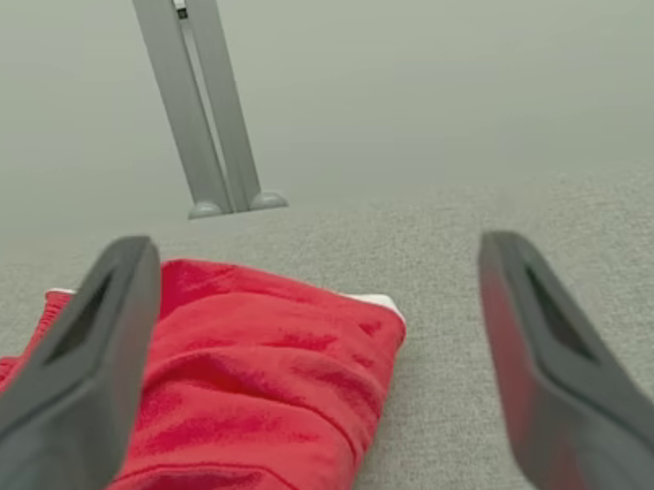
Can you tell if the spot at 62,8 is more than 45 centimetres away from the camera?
yes

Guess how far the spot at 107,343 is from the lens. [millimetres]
88 millimetres

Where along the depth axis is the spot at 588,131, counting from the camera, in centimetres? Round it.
79 centimetres

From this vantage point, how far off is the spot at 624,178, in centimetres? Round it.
47 centimetres

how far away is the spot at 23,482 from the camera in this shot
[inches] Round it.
3 inches

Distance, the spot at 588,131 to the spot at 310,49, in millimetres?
285 millimetres

